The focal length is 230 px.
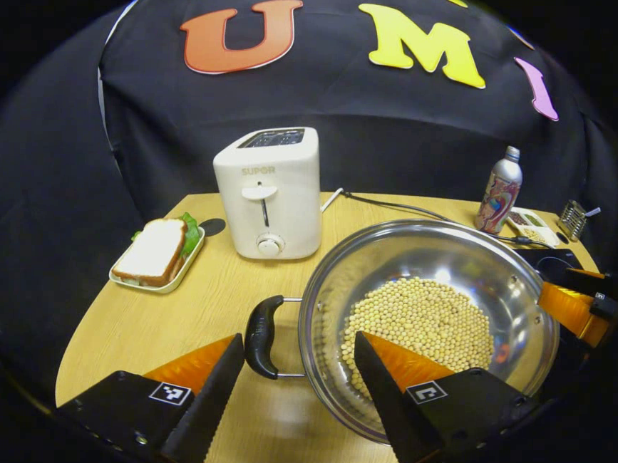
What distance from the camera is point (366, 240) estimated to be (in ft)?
0.74

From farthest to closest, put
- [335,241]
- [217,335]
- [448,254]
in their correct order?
[335,241] > [448,254] > [217,335]

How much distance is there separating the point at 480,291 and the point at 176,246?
0.40 meters

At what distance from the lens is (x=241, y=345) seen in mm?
127

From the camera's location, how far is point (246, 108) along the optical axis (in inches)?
17.26

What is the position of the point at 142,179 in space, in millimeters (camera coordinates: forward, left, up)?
(500, 466, 176)

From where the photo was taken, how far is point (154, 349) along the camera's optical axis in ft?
0.56

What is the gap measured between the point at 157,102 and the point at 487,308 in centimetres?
78.6

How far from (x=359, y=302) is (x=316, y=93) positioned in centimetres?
48.2

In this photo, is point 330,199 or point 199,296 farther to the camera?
point 330,199

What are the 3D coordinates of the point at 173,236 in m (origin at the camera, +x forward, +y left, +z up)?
(0.282, 0.192, -0.005)

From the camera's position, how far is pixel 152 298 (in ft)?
0.76

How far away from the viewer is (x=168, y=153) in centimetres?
47.8

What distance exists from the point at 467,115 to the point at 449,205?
308mm

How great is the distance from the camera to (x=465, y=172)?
1.661 ft

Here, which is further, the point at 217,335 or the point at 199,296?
the point at 199,296

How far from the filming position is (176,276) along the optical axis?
24.9cm

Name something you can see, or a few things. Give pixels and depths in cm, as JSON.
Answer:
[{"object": "pot", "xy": [425, 318], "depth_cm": 20.3}, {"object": "toaster", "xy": [268, 194], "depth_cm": 22.5}]
